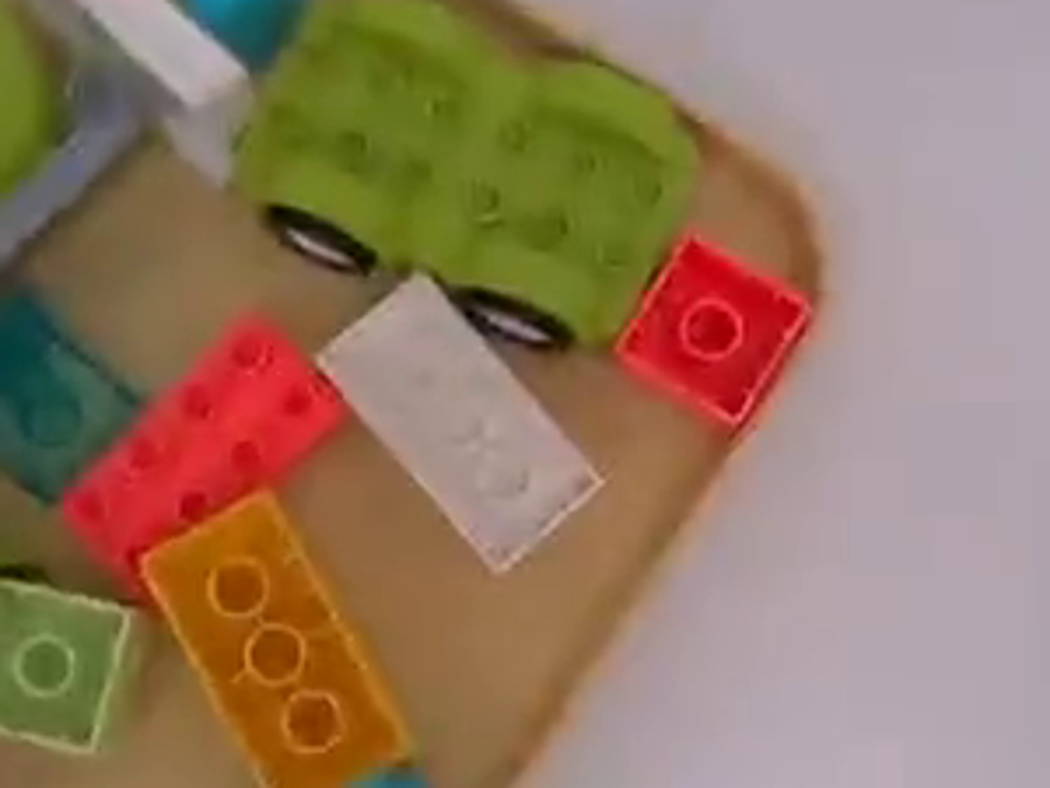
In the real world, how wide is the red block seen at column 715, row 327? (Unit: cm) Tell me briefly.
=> Best guess: 3.3 centimeters.
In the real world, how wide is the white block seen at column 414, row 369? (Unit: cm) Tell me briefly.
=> Best guess: 3.1 centimeters.
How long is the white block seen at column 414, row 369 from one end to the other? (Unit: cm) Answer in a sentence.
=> That's around 6.4 centimeters.
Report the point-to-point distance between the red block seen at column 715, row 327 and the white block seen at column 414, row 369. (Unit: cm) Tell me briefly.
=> Roughly 6.8 centimeters in a straight line.
